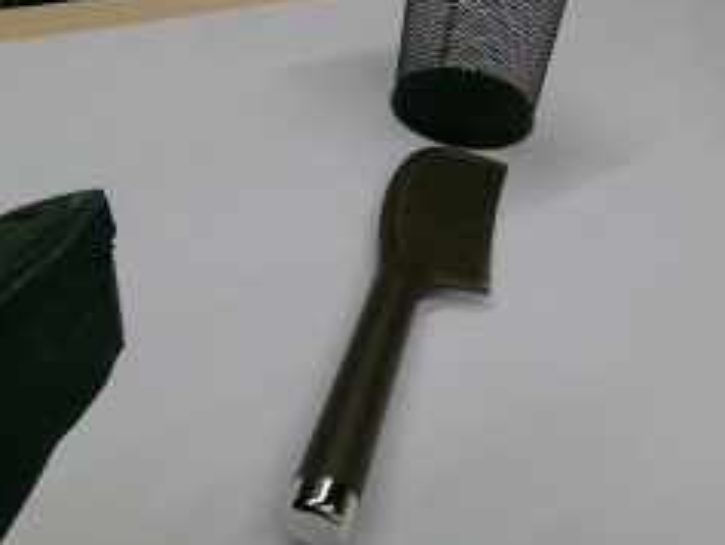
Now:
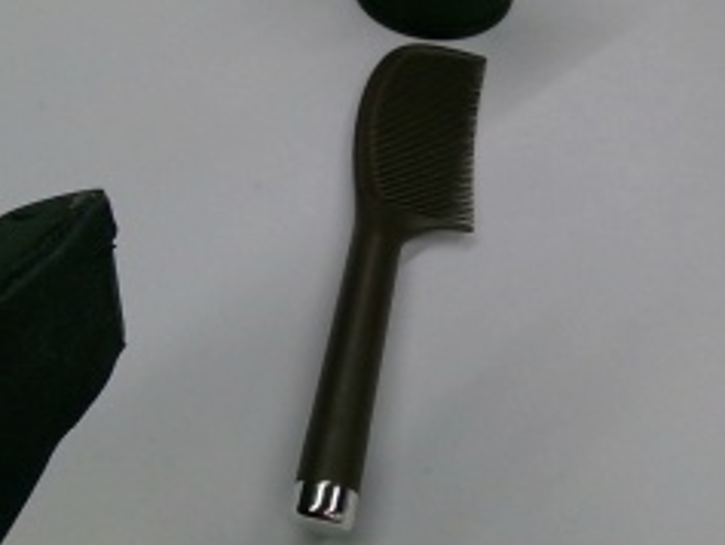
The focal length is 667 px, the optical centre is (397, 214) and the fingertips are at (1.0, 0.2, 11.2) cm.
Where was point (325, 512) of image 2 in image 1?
[323, 508]
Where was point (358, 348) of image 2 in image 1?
[372, 368]
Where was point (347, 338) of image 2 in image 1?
[361, 357]
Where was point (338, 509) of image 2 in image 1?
[336, 508]
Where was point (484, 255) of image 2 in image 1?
[499, 318]
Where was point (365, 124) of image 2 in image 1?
[393, 198]
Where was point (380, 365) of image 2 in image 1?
[391, 393]
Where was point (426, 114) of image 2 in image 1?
[450, 198]
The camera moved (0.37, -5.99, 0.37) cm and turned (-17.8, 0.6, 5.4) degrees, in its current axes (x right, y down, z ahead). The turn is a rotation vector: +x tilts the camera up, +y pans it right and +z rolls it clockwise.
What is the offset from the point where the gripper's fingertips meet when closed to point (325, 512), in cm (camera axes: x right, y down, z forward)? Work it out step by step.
Match in image 1: (323, 508)
Lens distortion: small
Corrected for the turn = (323, 508) rotated by (17.8, -0.6, -5.4) degrees = (339, 290)
Shift in y = 290 - 512 = -222 px
Pixels from centre = 290 - 214 = 76 px
Depth = (focal length × move down - pixels from centre × move ahead) / shift = (667 × (-5.99) - 76 × 0.37) / (-222) = (-3995.33 - 28.12) / (-222) = -4023.45 / (-222) = 18.1 cm
Right of the camera = (x - centre x) × depth / focal length = (325 - 397) × 18.1 / 667 = -2.0 cm
Down from the camera = (y - centre y) × depth / focal length = (512 - 214) × 18.1 / 667 = 8.1 cm
Offset = (right, down, depth) - fingertips = (-2.0, 8.1, 18.1) - (1.0, 0.2, 11.2) = (-3.0, 7.9, 6.9) cm
Between the fingers? no
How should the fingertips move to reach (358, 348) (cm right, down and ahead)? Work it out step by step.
Match in image 1: (372, 368)
Lens distortion: small
Corrected for the turn = (372, 368) rotated by (17.8, -0.6, -5.4) degrees = (370, 160)
Shift in y = 160 - 348 = -188 px
Pixels from centre = 160 - 214 = -54 px
Depth = (focal length × move down - pixels from centre × move ahead) / shift = (667 × (-5.99) - (-54) × 0.37) / (-188) = (-3995.33 - (-19.98)) / (-188) = -3975.35 / (-188) = 21.1 cm
Right of the camera = (x - centre x) × depth / focal length = (358 - 397) × 21.1 / 667 = -1.2 cm
Down from the camera = (y - centre y) × depth / focal length = (348 - 214) × 21.1 / 667 = 4.2 cm
Offset = (right, down, depth) - fingertips = (-1.2, 4.2, 21.1) - (1.0, 0.2, 11.2) = (-2.2, 4.0, 9.9) cm
Between the fingers? no
